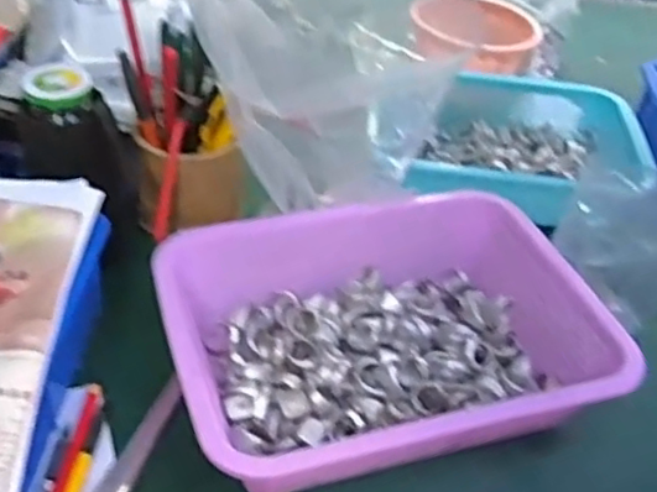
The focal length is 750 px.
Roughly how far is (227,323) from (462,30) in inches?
18.43

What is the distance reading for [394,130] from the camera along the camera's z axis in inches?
24.22

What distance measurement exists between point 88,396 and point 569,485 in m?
0.355

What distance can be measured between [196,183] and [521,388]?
311 millimetres

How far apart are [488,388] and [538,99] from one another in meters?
0.408

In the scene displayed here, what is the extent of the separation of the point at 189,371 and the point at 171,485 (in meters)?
0.080

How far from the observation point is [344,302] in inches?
23.86

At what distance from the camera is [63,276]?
1.593 ft

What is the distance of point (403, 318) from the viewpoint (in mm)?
591

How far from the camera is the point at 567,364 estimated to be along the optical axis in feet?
1.948

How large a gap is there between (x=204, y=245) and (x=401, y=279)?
7.26 inches

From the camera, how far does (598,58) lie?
1.005 meters

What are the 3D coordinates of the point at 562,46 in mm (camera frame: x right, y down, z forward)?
(294, -252, 982)

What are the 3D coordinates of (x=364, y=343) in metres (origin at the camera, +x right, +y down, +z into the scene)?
(0.026, 0.075, 0.576)

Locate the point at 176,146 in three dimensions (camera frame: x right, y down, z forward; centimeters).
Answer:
(-12.7, -8.2, 62.4)

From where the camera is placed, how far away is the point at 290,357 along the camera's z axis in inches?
22.06

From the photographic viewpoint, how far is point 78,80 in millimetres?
556

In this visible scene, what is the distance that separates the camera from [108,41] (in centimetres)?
69.6
